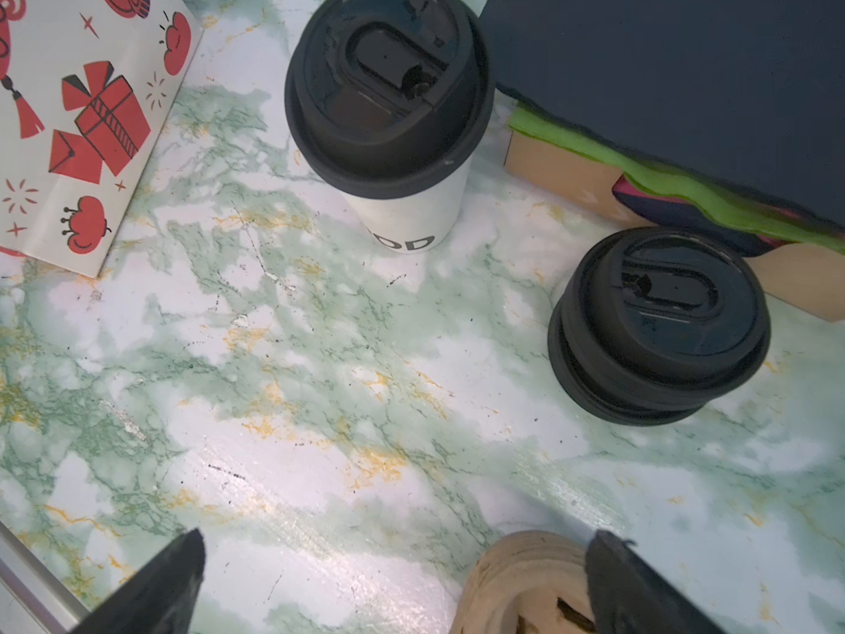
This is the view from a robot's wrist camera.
**If the camera pans right, does the brown box at (825,283) leave the frame earlier or later than whatever is at the centre right now?**
Later

**Between the brown box at (825,283) and the image centre, which has the smaller pixel x-coordinate, the centre or the object?**
The centre

